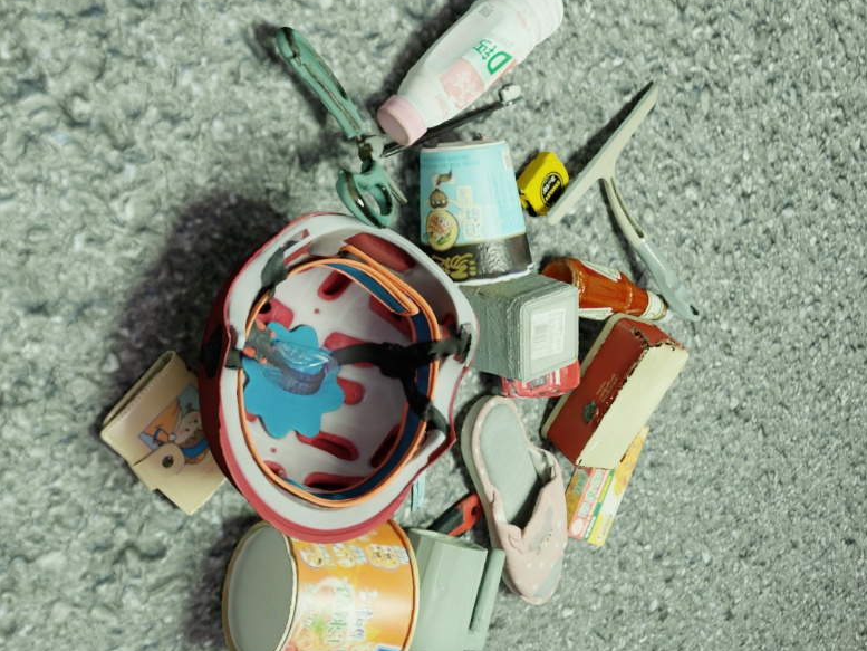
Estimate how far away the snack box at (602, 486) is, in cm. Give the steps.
Edge pixels: (646, 427), (598, 545)
Actual size parallel to the image plane ≈ 15.2 cm
Size in the image = √((646 - 598)² + (545 - 427)²) = 127 px
Focal length ≈ 1020 px
Distance from the camera = focal length · actual size / size in the image = 1020 · 15.2 / 127 = 122.1 cm
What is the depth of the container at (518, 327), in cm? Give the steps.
Edge pixels: (461, 291), (578, 291)
Actual size parallel to the image plane ≈ 11.1 cm
Size in the image = 578 - 461 = 117 px
Distance from the camera = focal length · actual size / size in the image = 1020 · 11.1 / 117 = 96.8 cm
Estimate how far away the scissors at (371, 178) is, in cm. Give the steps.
Edge pixels: (301, 34), (384, 228)
Actual size parallel to the image plane ≈ 16.1 cm
Size in the image = √((384 - 301)² + (228 - 34)²) = 211 px
Distance from the camera = focal length · actual size / size in the image = 1020 · 16.1 / 211 = 77.8 cm
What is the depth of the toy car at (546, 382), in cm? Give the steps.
Edge pixels: (502, 393), (580, 375)
Actual size parallel to the image plane ≈ 8.3 cm
Size in the image = √((580 - 502)² + (393 - 375)²) = 80 px
Distance from the camera = focal length · actual size / size in the image = 1020 · 8.3 / 80 = 105.8 cm
